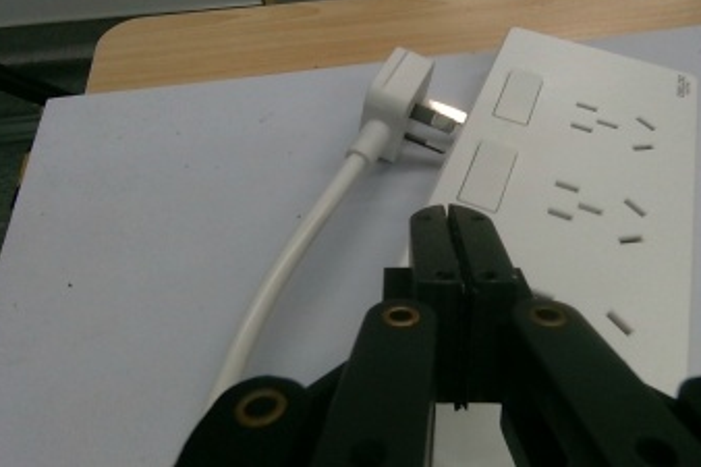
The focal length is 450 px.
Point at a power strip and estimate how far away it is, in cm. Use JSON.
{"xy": [569, 160], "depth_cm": 16.3}
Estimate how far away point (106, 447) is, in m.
0.128
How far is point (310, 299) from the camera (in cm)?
15.6
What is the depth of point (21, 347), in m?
0.142
